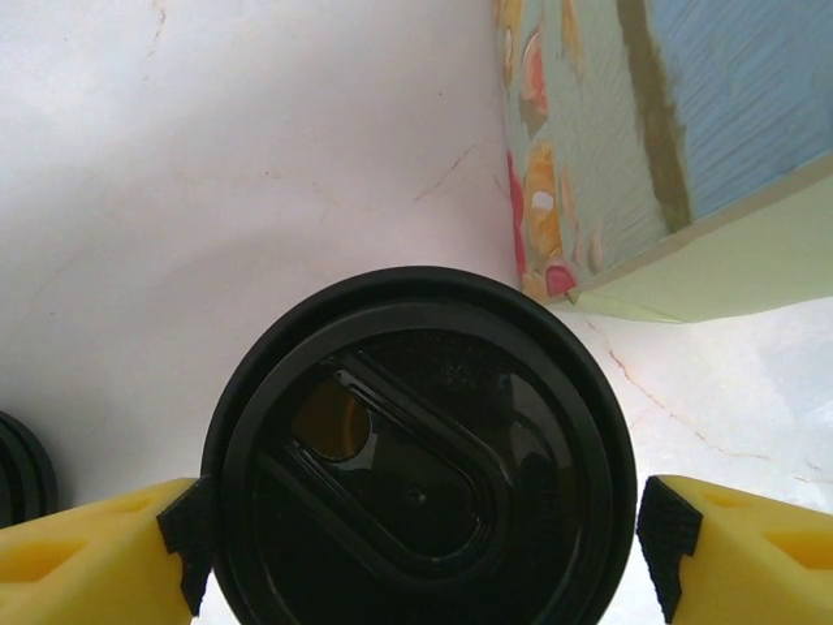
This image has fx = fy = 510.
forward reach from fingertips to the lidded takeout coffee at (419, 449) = 0.5in
